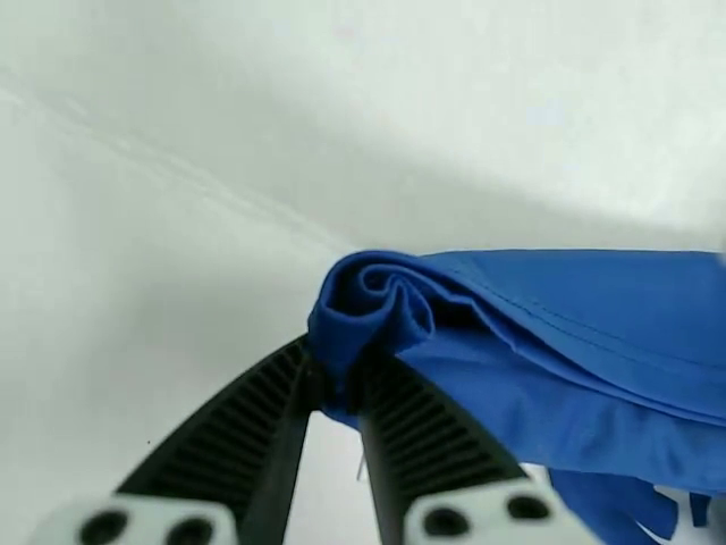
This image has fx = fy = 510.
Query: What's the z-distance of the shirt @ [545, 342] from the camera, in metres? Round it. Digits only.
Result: 0.19
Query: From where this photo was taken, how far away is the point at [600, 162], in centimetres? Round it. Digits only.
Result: 22
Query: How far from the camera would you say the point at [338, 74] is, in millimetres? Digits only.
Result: 233
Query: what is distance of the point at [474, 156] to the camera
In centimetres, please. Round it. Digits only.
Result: 23
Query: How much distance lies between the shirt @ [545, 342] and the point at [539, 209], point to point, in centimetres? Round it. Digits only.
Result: 6
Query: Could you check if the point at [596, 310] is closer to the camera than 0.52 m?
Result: Yep
